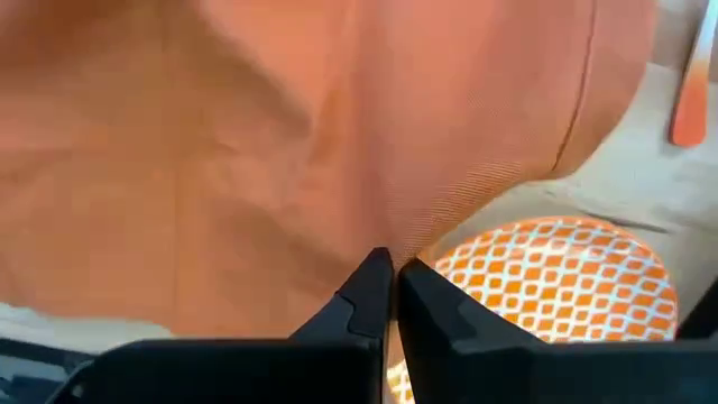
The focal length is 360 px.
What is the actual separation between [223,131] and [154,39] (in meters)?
0.06

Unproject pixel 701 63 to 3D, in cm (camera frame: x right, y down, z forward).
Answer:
(20.6, -8.4, 21.7)

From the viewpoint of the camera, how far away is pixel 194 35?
0.20m

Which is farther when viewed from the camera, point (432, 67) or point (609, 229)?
point (609, 229)

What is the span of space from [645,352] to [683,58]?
268 mm

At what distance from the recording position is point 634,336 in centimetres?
26.2

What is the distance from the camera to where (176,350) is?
0.04 m

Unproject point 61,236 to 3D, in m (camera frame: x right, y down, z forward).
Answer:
(-0.202, 0.022, 0.244)

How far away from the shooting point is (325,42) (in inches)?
8.13

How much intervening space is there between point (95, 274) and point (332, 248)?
17.0cm

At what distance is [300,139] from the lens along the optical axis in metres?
0.23

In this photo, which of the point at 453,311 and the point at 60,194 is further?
the point at 60,194

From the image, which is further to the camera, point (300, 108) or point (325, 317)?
point (300, 108)

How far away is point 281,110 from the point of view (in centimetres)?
21.9

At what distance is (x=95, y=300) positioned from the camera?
25.9 cm

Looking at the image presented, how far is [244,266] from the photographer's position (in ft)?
0.84

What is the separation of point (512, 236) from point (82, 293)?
30.5 centimetres
